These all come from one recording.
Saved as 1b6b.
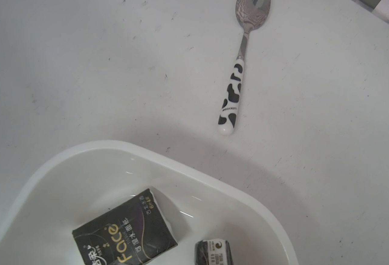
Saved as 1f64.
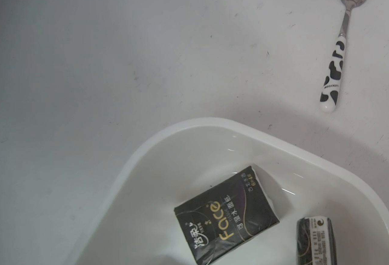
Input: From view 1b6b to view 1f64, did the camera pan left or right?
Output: left
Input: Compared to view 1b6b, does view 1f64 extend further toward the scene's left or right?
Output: left
